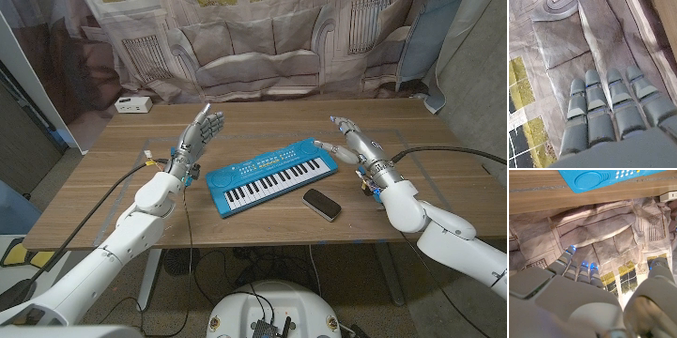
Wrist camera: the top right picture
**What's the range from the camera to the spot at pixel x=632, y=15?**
64.3 centimeters

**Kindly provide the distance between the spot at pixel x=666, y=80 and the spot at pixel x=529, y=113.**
40.8 centimeters

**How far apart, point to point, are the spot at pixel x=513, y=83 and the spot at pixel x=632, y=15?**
41.4 centimeters

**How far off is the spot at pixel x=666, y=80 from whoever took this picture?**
59.2 centimeters

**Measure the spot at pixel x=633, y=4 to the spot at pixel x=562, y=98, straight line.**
33.7 centimeters

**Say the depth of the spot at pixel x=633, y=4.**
63.1 centimeters

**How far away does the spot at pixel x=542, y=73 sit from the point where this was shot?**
61.8 centimeters

